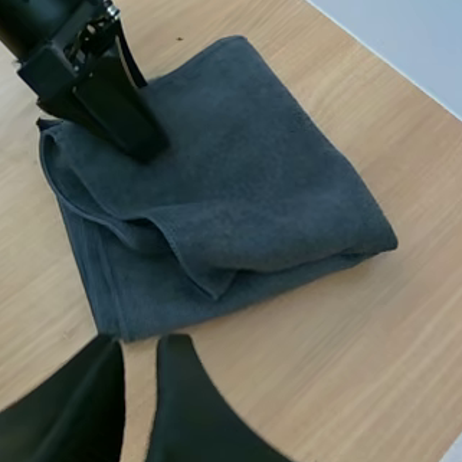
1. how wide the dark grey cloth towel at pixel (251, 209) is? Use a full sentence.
Measured across, the dark grey cloth towel at pixel (251, 209) comes to 17.8 cm.
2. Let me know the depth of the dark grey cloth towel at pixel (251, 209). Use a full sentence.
From where the picture was taken, the dark grey cloth towel at pixel (251, 209) is about 34.6 cm away.
